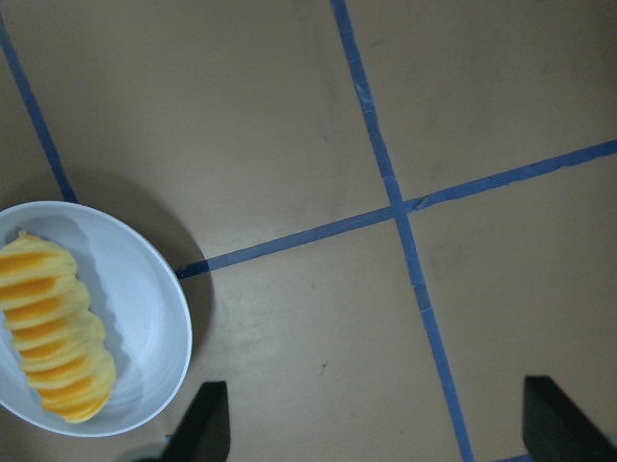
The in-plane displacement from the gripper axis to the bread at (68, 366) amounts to 219 millimeters left and 82 millimeters down.
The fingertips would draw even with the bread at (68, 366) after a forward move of 204 millimeters.
